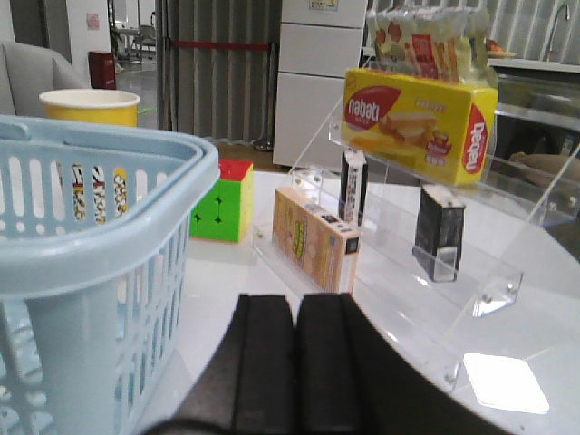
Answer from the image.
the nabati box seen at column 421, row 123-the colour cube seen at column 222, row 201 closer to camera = nabati box
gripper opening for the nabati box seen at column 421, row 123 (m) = 0.094
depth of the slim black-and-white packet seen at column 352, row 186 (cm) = 49.6
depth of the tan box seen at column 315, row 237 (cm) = 50.3
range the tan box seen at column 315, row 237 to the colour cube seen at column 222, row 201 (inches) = 6.2
